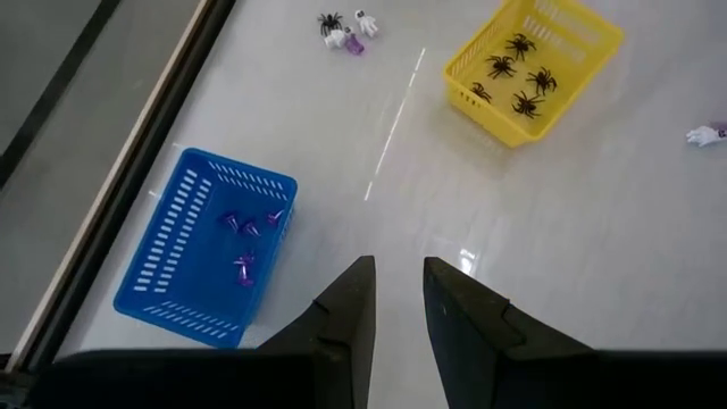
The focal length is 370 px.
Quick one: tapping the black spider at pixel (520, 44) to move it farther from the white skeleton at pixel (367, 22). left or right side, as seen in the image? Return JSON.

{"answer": "left"}

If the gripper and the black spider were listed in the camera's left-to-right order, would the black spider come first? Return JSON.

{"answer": "no"}

